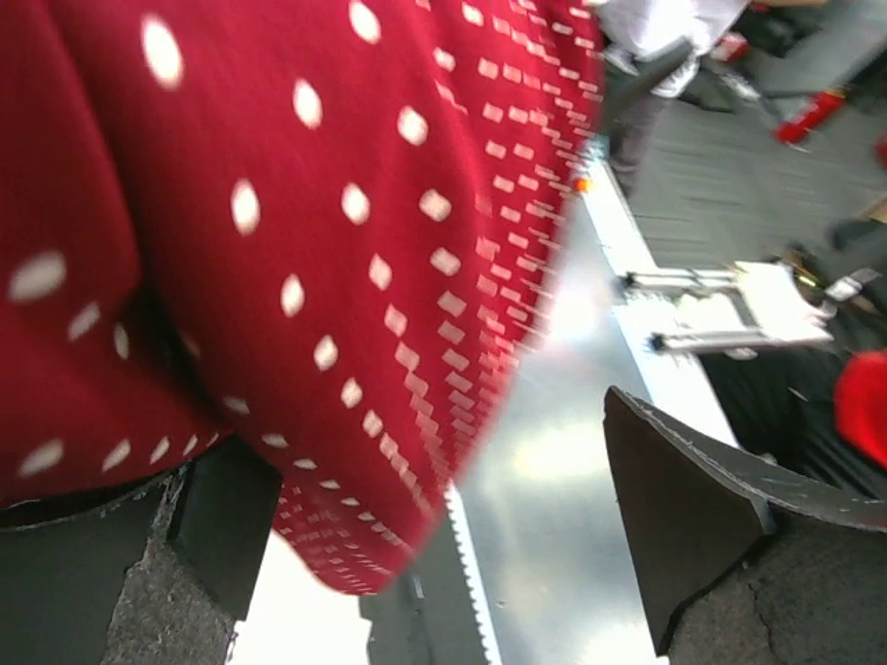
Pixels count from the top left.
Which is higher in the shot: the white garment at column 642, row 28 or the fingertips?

The white garment at column 642, row 28.

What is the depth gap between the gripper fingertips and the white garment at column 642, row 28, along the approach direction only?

15.8 in.

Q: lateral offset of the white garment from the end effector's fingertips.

Right 6.3 in.

